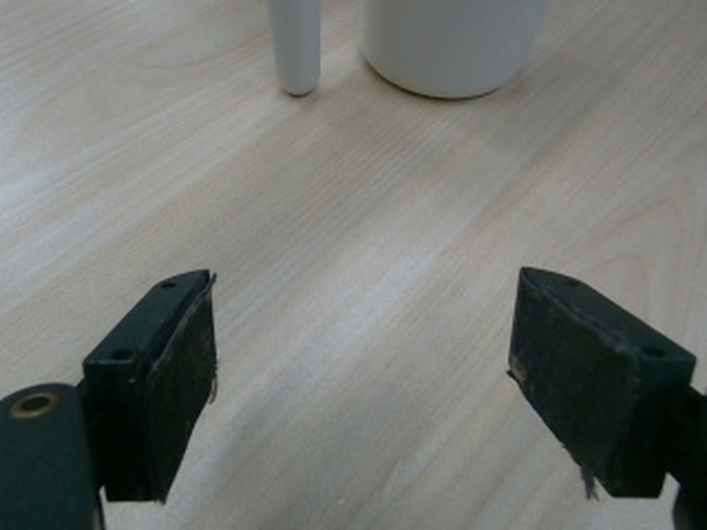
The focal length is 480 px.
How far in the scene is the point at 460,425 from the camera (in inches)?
4.97

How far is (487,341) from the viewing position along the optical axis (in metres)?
0.140

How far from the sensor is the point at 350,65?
8.11 inches

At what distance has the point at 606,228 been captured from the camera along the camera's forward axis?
0.165 m

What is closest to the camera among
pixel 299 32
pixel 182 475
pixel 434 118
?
pixel 182 475

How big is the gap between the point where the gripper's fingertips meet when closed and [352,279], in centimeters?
3.4

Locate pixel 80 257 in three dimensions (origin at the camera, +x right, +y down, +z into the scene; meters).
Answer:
(-0.086, -0.002, 0.146)

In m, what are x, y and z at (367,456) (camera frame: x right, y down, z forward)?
(0.003, 0.048, 0.120)

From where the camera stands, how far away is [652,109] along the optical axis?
200 mm

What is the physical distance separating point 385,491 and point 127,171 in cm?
13.5

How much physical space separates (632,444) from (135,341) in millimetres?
72

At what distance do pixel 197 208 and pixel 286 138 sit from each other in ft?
0.146

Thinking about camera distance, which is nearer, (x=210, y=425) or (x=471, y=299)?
(x=210, y=425)

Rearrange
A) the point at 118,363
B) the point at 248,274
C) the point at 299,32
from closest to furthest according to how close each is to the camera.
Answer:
the point at 118,363 < the point at 248,274 < the point at 299,32

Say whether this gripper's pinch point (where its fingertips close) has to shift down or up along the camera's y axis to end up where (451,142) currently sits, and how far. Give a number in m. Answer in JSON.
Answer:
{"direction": "up", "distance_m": 0.054}

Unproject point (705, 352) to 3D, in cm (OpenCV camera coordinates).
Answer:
(10.1, 2.5, 14.2)

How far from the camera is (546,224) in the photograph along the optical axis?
16.4 centimetres

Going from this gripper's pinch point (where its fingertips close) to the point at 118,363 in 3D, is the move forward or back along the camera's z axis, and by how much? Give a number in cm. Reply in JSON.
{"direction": "back", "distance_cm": 5.0}

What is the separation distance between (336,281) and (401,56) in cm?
9.2

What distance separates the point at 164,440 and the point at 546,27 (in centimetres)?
24.1

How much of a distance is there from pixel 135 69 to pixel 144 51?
12mm

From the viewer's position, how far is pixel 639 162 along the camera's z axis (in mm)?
183

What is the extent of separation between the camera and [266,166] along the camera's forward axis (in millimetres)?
172

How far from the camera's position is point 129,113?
0.600 feet

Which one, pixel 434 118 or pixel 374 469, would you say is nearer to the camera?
pixel 374 469

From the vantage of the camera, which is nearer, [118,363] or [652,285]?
[118,363]

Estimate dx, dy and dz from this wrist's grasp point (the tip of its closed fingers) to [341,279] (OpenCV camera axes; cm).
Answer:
(-0.7, -0.3, 3.4)
